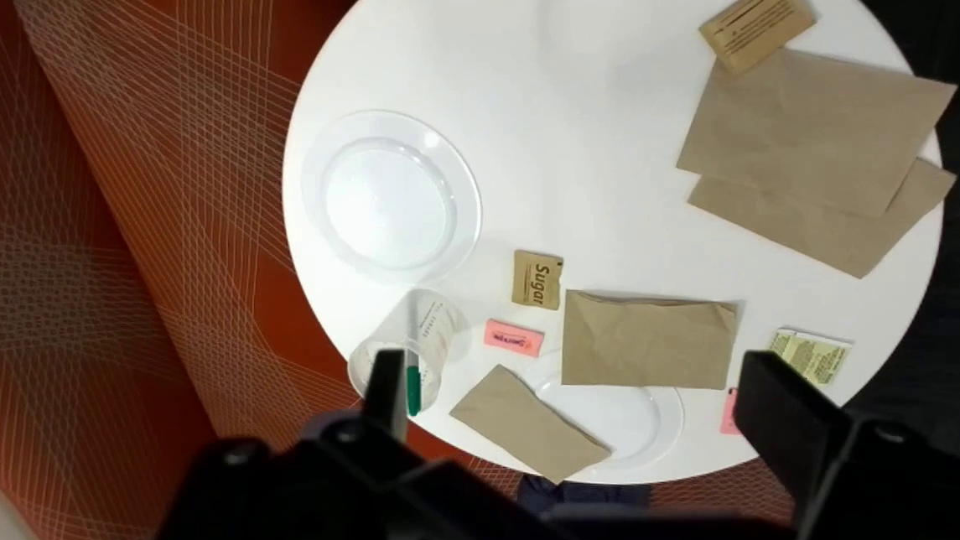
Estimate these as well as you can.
- Planning a pinch grasp on the sugar packet located at (x=537, y=279): how wide is it?
- 0.046m
- Measure how far the cup located at (x=435, y=328) and the pink packet located at (x=513, y=337) are from each other.
- 0.086m
